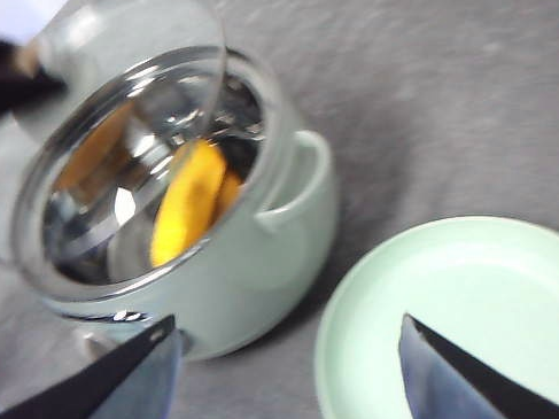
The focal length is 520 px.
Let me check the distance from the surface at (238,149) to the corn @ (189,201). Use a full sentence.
The Euclidean distance from the surface at (238,149) to the corn @ (189,201) measures 76 mm.
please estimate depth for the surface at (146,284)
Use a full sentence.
The camera sees the surface at (146,284) at a depth of 313 mm.
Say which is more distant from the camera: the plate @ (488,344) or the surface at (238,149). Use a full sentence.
Looking at the plate @ (488,344) and the surface at (238,149), the one further back is the surface at (238,149).
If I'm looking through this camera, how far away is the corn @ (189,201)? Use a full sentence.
The camera sees the corn @ (189,201) at a depth of 424 mm.
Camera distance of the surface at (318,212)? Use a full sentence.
From the lens, the surface at (318,212) is about 374 mm away.
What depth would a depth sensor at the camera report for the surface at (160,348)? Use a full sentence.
Along the camera's viewing axis, the surface at (160,348) is 110 mm out.
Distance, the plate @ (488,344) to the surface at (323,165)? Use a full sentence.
The 3D distance between the plate @ (488,344) and the surface at (323,165) comes to 162 mm.
